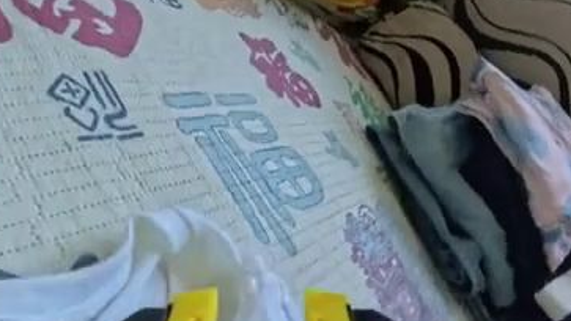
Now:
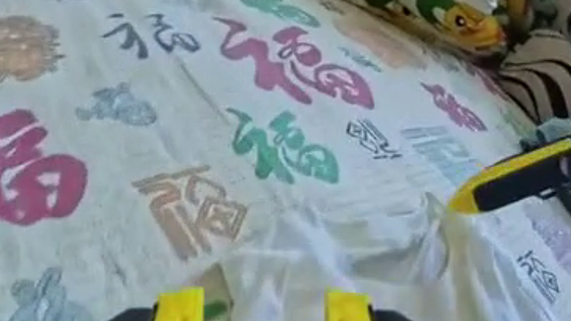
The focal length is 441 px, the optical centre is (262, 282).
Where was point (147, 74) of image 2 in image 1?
out of view
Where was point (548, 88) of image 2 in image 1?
[415, 69]
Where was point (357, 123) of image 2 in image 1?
[80, 78]
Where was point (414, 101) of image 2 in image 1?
[215, 55]
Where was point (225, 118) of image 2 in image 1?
out of view
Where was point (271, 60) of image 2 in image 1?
out of view
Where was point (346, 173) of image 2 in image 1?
out of view
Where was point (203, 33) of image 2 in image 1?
out of view
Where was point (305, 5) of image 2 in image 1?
out of view
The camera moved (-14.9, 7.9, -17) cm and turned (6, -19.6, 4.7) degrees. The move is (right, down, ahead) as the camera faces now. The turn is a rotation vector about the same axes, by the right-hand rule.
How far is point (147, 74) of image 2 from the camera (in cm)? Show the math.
In image 1: out of view, so can't triangulate
Estimated depth ≈ 41.0 cm
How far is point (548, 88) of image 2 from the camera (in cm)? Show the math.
In image 1: (415, 69)
Lens distortion: too large to triangulate
Estimated depth ≈ 82.4 cm
